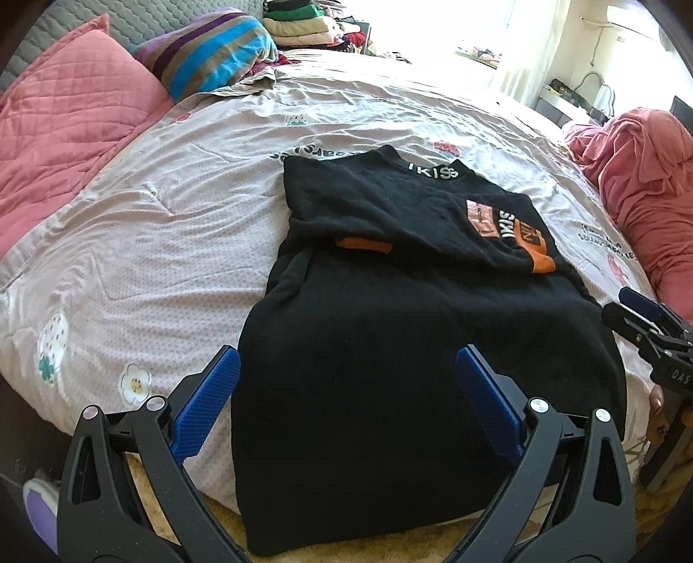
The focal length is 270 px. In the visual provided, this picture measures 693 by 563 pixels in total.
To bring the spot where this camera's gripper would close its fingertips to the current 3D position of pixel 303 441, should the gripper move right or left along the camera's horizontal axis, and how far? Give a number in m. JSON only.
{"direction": "left", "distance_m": 0.026}

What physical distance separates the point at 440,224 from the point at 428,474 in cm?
24.0

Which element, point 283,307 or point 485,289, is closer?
point 283,307

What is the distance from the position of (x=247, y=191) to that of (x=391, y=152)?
21.7 cm

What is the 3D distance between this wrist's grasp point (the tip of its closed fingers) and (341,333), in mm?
44

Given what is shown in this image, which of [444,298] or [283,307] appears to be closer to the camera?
[283,307]

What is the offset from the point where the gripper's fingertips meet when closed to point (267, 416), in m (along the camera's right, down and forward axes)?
(-0.047, 0.049, 0.009)

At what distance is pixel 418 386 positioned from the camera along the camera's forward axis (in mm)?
167

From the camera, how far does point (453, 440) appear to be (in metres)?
0.150

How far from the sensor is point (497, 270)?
24.9 cm

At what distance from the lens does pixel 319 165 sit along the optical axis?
0.309 meters

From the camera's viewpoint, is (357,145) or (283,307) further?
(357,145)

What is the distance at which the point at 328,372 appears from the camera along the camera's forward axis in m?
0.161

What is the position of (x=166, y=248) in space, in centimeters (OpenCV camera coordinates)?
(-18.2, -2.8, 22.5)

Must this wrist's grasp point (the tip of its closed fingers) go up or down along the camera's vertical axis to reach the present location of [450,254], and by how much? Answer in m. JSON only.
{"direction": "up", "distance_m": 0.055}

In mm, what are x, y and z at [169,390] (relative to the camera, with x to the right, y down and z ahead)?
(-123, 80, 143)

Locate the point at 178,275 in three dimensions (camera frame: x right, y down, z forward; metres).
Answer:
(-0.152, -0.001, 0.208)

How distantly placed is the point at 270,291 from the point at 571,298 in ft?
1.109

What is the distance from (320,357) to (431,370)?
0.078 m

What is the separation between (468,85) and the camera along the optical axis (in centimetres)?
123.7

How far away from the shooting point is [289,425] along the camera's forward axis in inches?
5.53

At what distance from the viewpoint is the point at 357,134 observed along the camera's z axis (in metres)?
0.415

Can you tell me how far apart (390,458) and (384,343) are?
81mm

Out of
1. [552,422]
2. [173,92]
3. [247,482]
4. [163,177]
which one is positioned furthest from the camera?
[173,92]

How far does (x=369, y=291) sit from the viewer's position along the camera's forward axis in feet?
0.673

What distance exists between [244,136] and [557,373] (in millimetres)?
539

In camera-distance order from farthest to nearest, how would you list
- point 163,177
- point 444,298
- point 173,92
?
point 173,92 > point 163,177 > point 444,298
